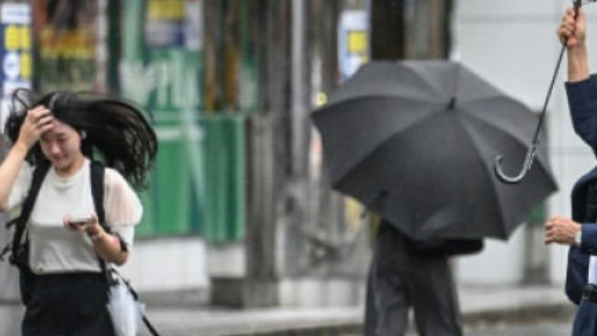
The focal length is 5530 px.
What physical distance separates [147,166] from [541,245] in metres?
29.0

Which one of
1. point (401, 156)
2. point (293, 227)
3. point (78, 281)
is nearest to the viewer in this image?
point (78, 281)

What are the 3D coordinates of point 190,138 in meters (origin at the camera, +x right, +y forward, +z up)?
(-0.93, 47.24, 0.25)

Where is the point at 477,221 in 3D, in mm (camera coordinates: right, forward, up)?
(924, 28584, -278)

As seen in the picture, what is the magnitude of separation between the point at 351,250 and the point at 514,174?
14.5 m

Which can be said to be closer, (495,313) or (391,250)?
(391,250)

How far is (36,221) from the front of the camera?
19987mm

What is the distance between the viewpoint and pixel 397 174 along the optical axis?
28636mm

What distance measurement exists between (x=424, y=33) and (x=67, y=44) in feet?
17.6

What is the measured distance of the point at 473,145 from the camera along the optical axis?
2875 centimetres

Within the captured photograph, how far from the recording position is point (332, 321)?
4101 centimetres

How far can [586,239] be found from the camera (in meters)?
17.9

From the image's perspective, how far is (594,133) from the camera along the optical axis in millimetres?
18986

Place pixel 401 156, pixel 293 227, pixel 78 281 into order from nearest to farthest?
pixel 78 281, pixel 401 156, pixel 293 227

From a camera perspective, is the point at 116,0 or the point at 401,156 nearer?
the point at 401,156

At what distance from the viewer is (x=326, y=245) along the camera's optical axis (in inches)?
1715

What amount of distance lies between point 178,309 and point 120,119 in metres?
23.3

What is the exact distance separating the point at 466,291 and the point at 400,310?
776 inches

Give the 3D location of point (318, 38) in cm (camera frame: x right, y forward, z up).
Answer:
(16, 4369, 103)

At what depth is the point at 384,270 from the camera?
29.0 metres

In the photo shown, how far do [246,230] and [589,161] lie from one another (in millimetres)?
6734

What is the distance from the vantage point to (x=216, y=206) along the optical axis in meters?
45.9

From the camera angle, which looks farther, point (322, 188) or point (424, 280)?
point (322, 188)
